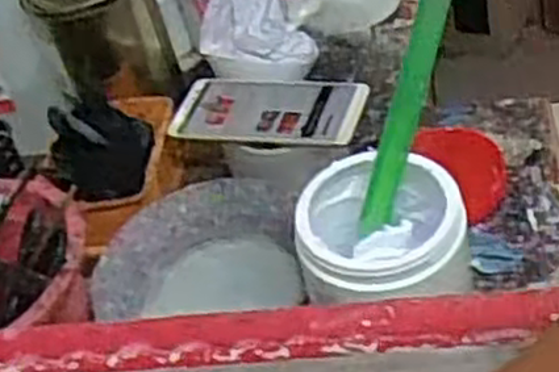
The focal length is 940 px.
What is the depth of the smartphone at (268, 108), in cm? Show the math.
Opposite edges: (178, 108), (362, 115)
Actual span across the view ~ 15.3 cm
Span in the image = sqrt((362 - 178)**2 + (115 - 108)**2) = 184 px
Distance = focal length * actual span / span in the image = 940 * 15.3 / 184 = 78.2 cm
